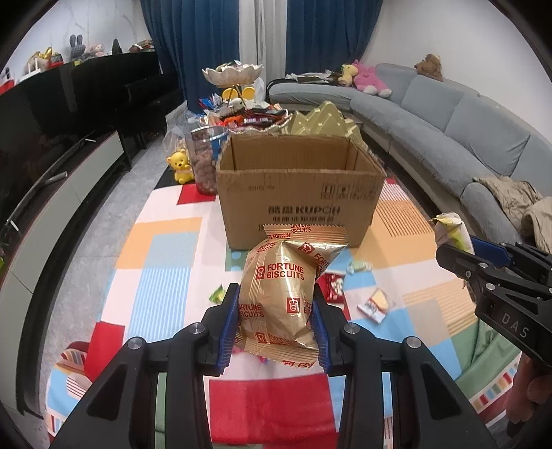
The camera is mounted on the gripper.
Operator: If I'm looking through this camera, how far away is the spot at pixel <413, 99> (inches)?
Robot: It's about 53.8 inches away.
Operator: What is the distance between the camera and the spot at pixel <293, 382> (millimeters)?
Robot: Approximately 216 millimeters.
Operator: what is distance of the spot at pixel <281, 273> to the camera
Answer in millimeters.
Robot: 96 millimeters.
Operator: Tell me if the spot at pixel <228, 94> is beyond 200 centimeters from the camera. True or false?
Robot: False
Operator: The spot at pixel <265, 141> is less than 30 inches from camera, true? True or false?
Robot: True
